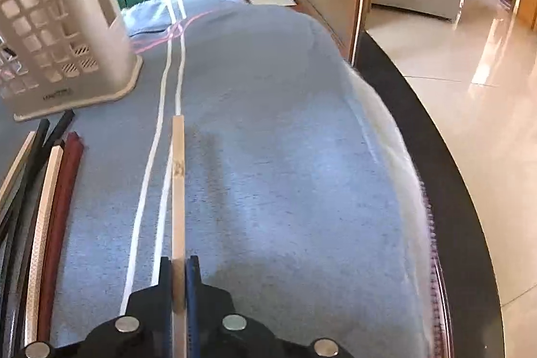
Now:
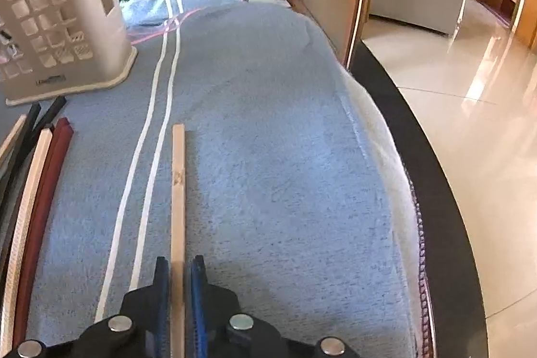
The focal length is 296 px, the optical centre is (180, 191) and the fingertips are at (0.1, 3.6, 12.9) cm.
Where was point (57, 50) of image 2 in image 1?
[61, 65]
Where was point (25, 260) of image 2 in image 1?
[44, 275]
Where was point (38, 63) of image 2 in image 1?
[43, 78]
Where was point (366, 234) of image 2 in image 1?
[378, 240]
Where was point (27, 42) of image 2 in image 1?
[31, 59]
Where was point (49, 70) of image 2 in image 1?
[55, 85]
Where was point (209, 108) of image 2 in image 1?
[218, 117]
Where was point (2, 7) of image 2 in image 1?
[3, 25]
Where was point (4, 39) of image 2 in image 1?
[8, 56]
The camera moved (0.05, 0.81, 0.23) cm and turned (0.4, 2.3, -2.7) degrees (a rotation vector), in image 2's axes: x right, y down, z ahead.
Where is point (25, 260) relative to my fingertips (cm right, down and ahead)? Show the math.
In image 1: (44, 275)
Lens distortion: too large to triangulate
Depth ≈ 14.6 cm
Right of the camera ≈ -8.7 cm
Down from the camera ≈ 3.9 cm
From the fingertips = (right, down, depth) − fingertips = (-8.7, 3.9, 14.6) − (0.1, 3.6, 12.9) = (-8.8, 0.3, 1.7) cm
Is that point where the fingertips would close? no
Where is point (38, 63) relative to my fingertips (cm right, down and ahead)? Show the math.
In image 1: (43, 78)
Lens distortion: too large to triangulate
Depth ≈ 21.0 cm
Right of the camera ≈ -11.9 cm
Down from the camera ≈ -10.8 cm
From the fingertips = (right, down, depth) − fingertips = (-11.9, -10.8, 21.0) − (0.1, 3.6, 12.9) = (-12.0, -14.4, 8.1) cm
Is that point where the fingertips would close? no
